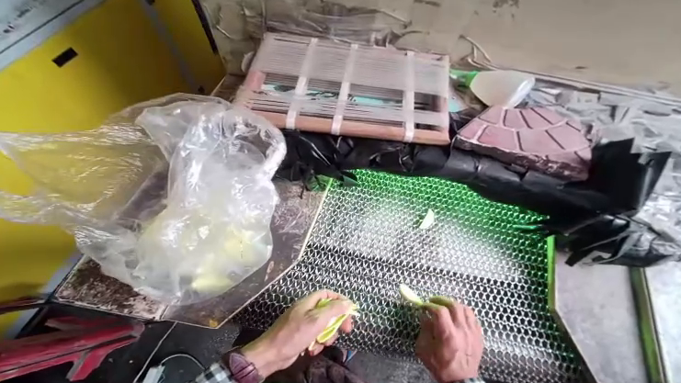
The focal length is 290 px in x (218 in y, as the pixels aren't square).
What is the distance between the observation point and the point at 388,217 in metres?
0.539

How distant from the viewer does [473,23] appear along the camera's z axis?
1.500ft

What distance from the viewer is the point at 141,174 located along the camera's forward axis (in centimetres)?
48.1

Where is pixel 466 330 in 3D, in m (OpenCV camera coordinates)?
(0.173, 0.251, 0.366)

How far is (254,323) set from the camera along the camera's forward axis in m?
0.432

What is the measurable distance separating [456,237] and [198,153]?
45.6cm

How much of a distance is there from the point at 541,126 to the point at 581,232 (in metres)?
0.233

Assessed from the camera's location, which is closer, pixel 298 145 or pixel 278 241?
pixel 298 145

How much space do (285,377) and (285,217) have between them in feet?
1.118

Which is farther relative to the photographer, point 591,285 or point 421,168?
point 591,285

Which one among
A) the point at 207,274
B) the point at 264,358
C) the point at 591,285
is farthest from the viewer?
the point at 591,285

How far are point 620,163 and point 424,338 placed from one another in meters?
0.397

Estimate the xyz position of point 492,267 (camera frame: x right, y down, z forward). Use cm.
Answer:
(27.5, 18.2, 49.9)

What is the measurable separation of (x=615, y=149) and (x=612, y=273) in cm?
30.5

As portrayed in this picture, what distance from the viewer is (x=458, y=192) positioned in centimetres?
58.4

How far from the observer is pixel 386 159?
411 mm

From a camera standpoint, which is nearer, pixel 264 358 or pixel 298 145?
pixel 264 358

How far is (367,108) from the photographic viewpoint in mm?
467

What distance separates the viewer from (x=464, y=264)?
1.637 ft

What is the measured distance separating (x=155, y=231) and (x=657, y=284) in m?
0.755

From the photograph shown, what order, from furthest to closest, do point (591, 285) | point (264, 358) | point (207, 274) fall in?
point (591, 285) > point (207, 274) > point (264, 358)

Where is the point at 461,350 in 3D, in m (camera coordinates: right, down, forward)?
(0.158, 0.273, 0.342)

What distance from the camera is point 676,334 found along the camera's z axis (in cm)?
40.8
